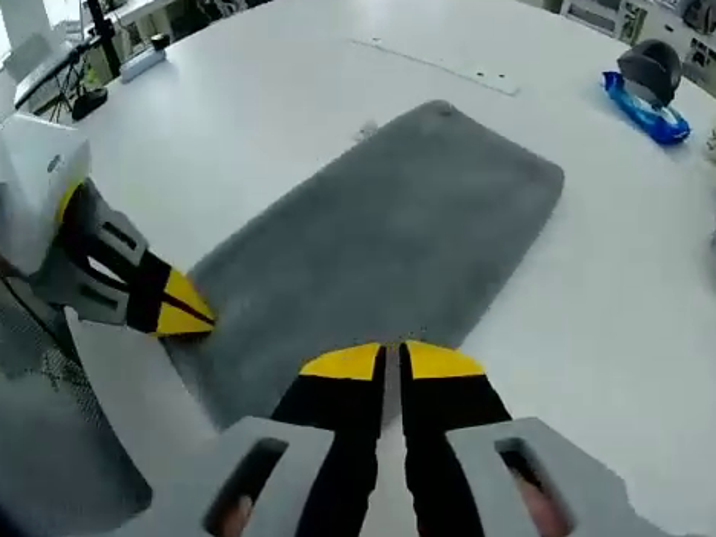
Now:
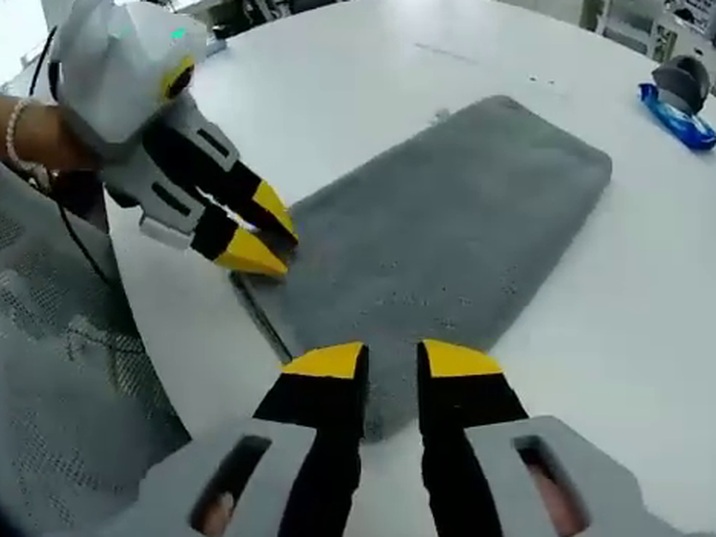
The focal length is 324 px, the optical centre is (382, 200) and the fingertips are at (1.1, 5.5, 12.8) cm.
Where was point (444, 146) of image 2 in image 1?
[370, 168]
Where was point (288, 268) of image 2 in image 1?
[213, 324]
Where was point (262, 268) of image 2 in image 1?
[190, 331]
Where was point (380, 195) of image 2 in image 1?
[300, 231]
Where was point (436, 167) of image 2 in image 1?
[361, 195]
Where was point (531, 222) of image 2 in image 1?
[474, 246]
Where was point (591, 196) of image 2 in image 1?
[542, 214]
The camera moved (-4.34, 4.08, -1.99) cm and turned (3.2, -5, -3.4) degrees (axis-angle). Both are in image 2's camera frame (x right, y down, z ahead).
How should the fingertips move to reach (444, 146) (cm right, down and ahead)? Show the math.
Same point in image 1: (370, 168)
Lens distortion: small
Corrected for the turn = (370, 168) rotated by (-3.2, 5, 3.4) degrees = (400, 186)
Shift in x = 400 − 444 = -44 px
Pixels from centre = 400 − 382 = 18 px
Depth = (focal length × move right − pixels from centre × move ahead) / shift = (324 × (-4.34) − 18 × (-1.99)) / (-44) = (-1406.16 − (-35.82)) / (-44) = -1370.34 / (-44) = 31.1 cm
Right of the camera = (x − centre x) × depth / focal length = (444 − 382) × 31.1 / 324 = 6.0 cm
Down from the camera = (y − centre y) × depth / focal length = (146 − 200) × 31.1 / 324 = -5.2 cm
Offset = (right, down, depth) − fingertips = (6.0, -5.2, 31.1) − (1.1, 5.5, 12.8) = (4.9, -10.7, 18.3) cm
Would closing now pinch that exact spot? no
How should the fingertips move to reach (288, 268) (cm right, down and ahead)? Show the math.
Same point in image 1: (213, 324)
Lens distortion: too large to triangulate
Depth by eye ≈ 21.9 cm
Right of the camera ≈ -6.7 cm
Down from the camera ≈ 4.8 cm
Offset = (right, down, depth) − fingertips = (-6.7, 4.8, 21.9) − (1.1, 5.5, 12.8) = (-7.8, -0.7, 9.1) cm
Would closing now pinch that exact spot? no
